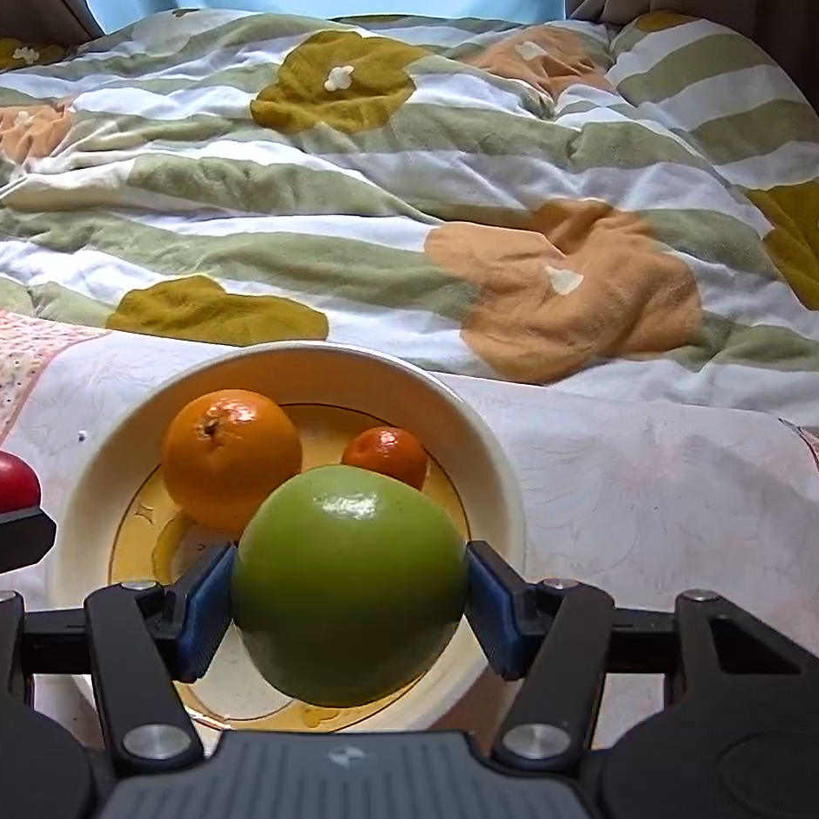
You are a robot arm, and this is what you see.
Question: Would a student be correct in claiming the camera is closer to the green apple than to the smaller mandarin at [394, 452]?
[a] no
[b] yes
Answer: [b] yes

Question: If the camera's view of one object were obstructed by the other after lining them up, which would be doing the obstructing, the smaller mandarin at [394, 452] or the green apple?
[a] the smaller mandarin
[b] the green apple
Answer: [b] the green apple

